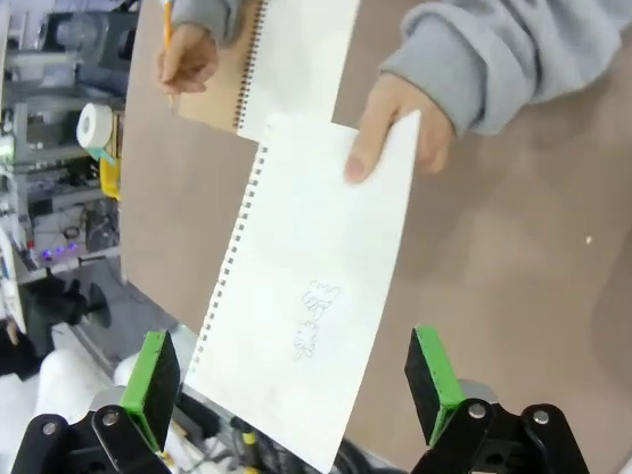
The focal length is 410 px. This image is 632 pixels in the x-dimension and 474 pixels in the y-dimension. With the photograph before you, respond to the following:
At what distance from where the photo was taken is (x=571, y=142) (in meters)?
0.314

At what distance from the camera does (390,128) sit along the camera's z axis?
0.259 m

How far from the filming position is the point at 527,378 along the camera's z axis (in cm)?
38.1

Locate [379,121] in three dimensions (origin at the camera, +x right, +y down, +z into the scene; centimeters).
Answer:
(4.0, -7.4, 25.5)

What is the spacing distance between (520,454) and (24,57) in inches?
98.00

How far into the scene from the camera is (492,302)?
0.390 m

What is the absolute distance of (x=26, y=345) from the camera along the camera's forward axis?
2.321 meters

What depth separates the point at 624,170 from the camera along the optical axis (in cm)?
28.9

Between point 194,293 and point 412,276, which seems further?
point 194,293

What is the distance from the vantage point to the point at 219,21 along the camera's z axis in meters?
0.460

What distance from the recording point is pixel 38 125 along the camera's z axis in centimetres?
198.6

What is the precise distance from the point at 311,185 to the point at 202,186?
37.5cm

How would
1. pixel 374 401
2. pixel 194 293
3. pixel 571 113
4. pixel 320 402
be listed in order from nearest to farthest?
pixel 320 402 < pixel 571 113 < pixel 374 401 < pixel 194 293

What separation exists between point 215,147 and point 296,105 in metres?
0.157

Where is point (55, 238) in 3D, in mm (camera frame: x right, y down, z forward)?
(-1894, 9, 2593)

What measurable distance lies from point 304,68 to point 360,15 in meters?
0.093

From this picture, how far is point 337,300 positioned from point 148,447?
0.563 feet

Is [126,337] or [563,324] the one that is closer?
[563,324]

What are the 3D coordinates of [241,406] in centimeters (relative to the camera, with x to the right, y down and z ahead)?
(-4.9, 10.9, 25.1)

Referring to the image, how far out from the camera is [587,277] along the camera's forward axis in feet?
1.075

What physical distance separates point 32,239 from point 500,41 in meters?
3.019

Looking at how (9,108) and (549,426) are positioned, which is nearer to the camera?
(549,426)

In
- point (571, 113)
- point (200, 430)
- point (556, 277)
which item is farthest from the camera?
point (200, 430)
